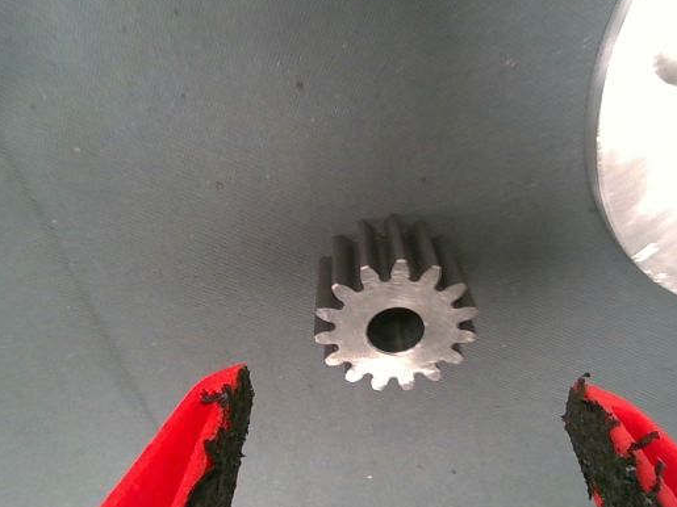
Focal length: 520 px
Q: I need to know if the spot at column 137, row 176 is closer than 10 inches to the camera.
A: Yes.
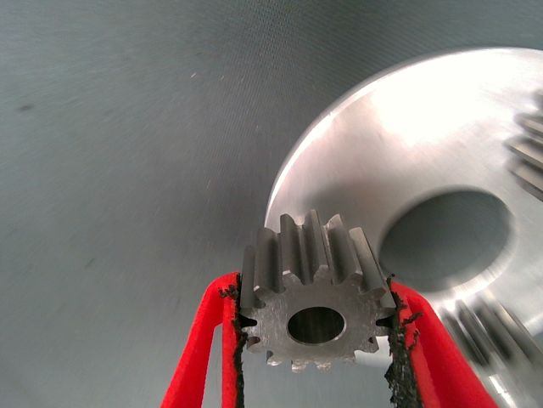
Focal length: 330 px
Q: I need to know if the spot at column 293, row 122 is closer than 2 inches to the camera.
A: No.
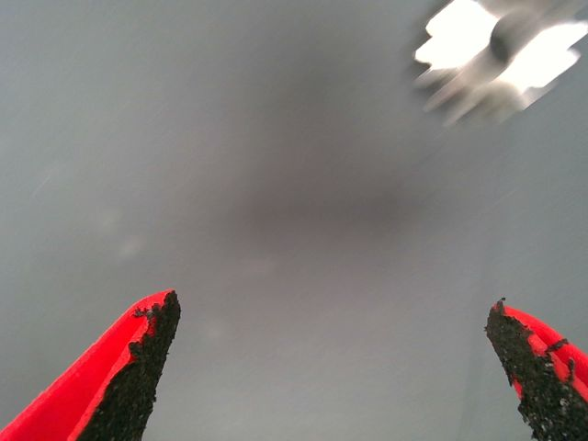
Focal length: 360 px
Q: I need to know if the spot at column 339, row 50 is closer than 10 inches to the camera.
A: Yes.
